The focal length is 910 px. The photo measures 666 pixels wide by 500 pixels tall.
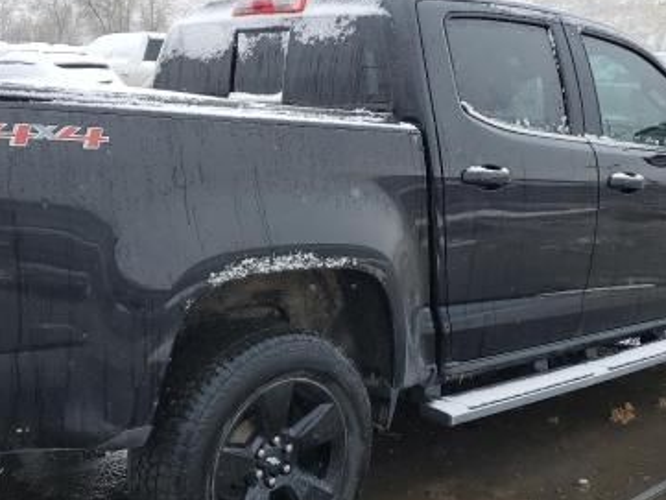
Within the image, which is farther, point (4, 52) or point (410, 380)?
point (4, 52)

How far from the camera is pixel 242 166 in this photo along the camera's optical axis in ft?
8.80

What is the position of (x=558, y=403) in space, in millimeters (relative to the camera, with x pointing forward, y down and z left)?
(5021, 833, -1215)

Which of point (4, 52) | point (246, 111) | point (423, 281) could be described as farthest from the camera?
point (4, 52)

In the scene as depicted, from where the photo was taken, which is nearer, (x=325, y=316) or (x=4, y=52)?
(x=325, y=316)

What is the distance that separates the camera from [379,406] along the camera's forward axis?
137 inches

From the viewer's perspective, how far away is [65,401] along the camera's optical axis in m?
2.35

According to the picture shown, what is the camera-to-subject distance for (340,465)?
3.09 metres

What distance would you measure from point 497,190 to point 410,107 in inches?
19.5

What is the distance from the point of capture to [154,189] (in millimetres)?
2452

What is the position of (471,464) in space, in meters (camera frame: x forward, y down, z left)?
(4.11, 0.96, -0.62)

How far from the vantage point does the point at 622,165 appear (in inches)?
165

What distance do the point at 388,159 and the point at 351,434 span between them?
0.95 m

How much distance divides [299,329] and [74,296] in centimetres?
89

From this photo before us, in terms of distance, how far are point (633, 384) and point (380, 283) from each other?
2.86 meters

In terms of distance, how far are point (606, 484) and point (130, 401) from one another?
2.39 m

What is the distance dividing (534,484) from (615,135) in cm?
163

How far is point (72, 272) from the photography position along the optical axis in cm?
230

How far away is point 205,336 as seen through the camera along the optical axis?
2.86 meters

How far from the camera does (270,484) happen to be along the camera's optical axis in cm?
290

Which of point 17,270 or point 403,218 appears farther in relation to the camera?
point 403,218

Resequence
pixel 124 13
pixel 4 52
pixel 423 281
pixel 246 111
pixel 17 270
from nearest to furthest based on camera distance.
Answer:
pixel 17 270, pixel 246 111, pixel 423 281, pixel 4 52, pixel 124 13

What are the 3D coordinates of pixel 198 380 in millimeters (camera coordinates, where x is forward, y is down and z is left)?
(2672, 389, 400)
